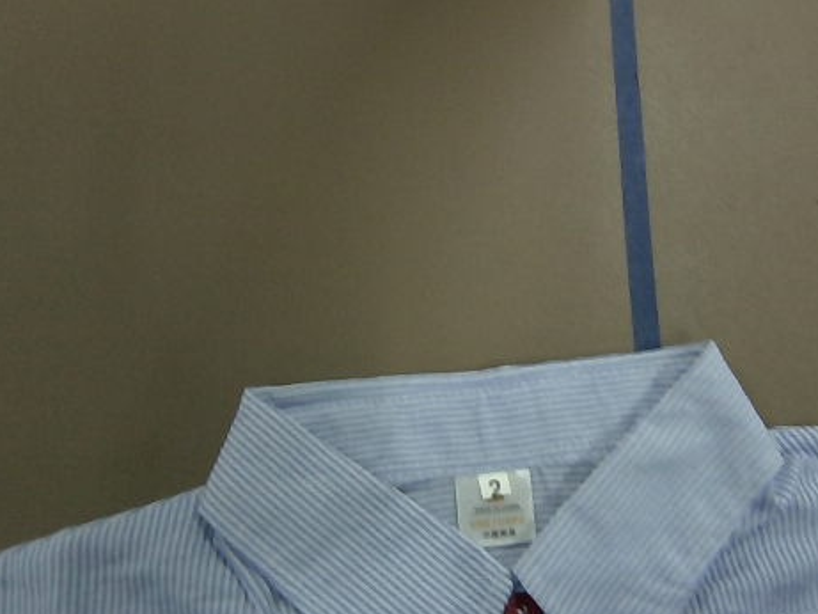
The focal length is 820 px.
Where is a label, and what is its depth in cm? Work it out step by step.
Pixel: (494, 501)
Edges: (456, 512), (533, 506)
Apparent size = sqrt((533 - 456)^2 + (512 - 506)^2) = 77 px
True size: about 2.6 cm
Distance from the camera = focal length * true size / apparent size = 820 * 2.6 / 77 = 27.7 cm
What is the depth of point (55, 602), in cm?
25.7
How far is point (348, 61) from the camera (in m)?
0.32
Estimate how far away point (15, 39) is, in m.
0.32
